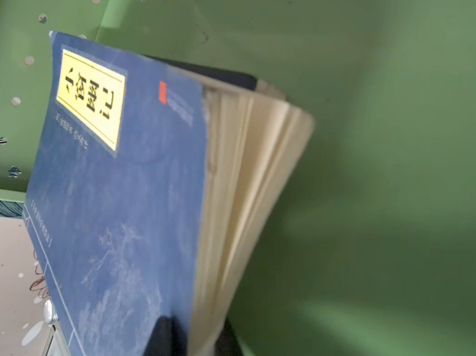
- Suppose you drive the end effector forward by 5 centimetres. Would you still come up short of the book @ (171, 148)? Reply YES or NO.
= NO
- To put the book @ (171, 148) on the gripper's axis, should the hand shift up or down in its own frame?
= up
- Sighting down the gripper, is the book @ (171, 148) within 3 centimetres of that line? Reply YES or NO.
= NO
